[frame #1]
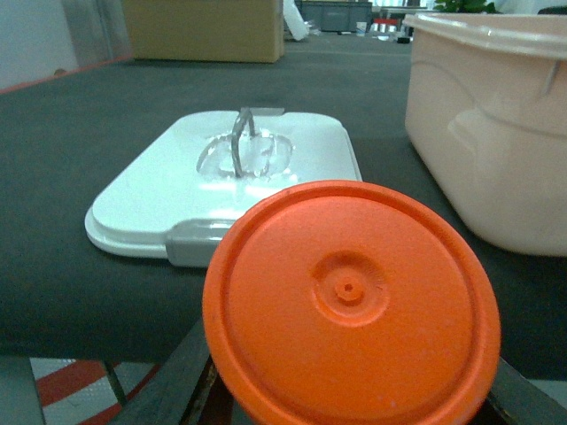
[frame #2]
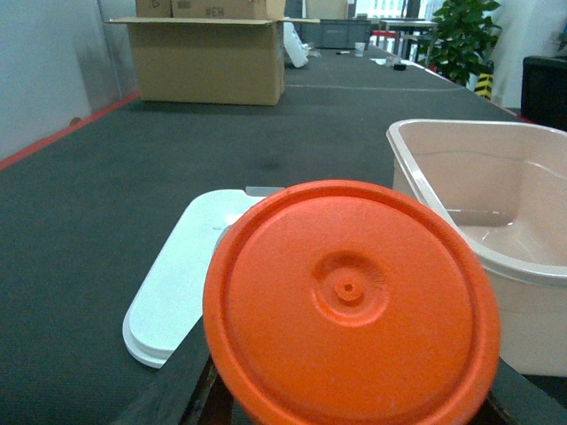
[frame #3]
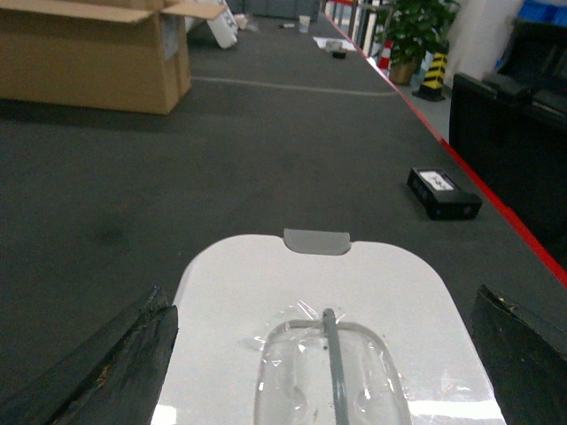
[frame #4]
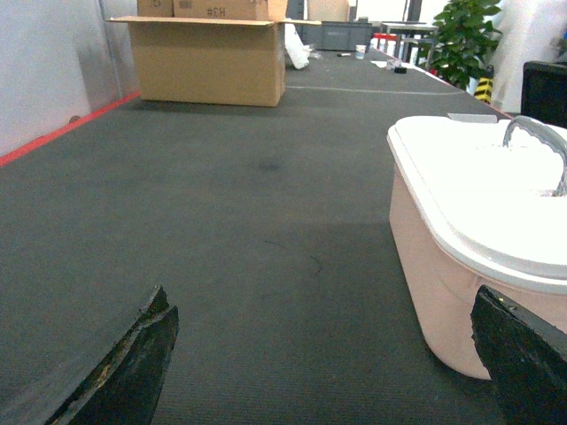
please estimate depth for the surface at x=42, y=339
13.8 in.

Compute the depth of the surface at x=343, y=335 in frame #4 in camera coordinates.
14.3 in.

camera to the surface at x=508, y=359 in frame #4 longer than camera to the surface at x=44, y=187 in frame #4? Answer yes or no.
No.

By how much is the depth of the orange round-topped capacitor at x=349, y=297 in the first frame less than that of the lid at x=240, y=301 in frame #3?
8.6 in.

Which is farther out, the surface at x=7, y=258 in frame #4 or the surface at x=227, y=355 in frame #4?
The surface at x=7, y=258 in frame #4.

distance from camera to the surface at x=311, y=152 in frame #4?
32.2 in.

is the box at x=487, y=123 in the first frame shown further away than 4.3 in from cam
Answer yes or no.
Yes.

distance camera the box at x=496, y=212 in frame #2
20.6 in.

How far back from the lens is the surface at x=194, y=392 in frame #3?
8.8 in.

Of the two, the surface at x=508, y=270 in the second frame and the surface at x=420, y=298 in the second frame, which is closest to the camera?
The surface at x=420, y=298 in the second frame.

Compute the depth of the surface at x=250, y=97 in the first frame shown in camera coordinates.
28.3 in.

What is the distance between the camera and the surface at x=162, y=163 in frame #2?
29.5 in.

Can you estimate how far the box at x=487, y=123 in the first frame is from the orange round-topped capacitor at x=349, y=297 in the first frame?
8.4 in.

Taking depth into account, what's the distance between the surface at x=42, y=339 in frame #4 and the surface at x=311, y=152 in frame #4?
24.2 in.

